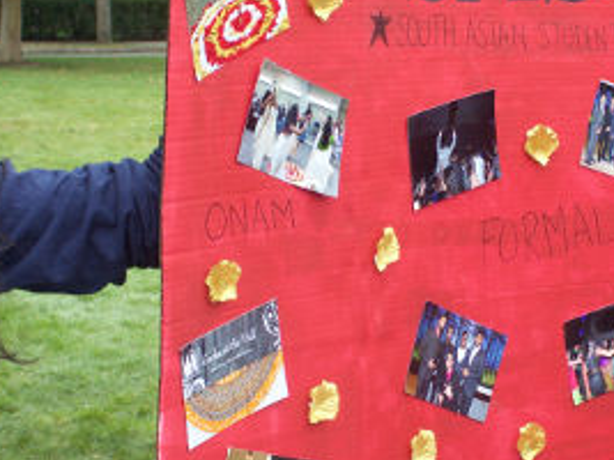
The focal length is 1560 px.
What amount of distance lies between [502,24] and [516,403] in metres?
0.66

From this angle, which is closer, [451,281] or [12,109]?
[451,281]

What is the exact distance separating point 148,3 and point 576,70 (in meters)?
32.0

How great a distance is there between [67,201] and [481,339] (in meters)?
0.76

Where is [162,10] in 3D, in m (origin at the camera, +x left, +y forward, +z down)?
(3.14, 34.31, -4.80)

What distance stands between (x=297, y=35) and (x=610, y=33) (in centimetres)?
63

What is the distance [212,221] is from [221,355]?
201 millimetres

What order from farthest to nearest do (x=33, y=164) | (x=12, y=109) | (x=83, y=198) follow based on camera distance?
(x=12, y=109)
(x=33, y=164)
(x=83, y=198)

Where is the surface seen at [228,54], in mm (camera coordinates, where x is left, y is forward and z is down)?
(111, 2240, -252)

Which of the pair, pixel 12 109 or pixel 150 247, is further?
pixel 12 109

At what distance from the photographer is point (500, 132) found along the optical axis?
2.58 meters

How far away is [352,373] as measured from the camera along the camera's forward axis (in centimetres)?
248

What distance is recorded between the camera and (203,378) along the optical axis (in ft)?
7.47

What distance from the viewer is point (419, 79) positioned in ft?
8.13

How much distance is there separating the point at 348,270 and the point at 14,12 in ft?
73.2

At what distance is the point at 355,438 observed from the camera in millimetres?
2512

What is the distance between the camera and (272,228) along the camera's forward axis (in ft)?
7.68

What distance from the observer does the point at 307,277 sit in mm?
2397

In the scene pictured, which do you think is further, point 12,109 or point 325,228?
point 12,109

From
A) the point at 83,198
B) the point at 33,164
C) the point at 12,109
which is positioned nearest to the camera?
the point at 83,198

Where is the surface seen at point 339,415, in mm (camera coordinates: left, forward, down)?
(-52, 2482, 295)

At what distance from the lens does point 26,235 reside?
7.39 feet

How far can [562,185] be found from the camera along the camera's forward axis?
2658 millimetres
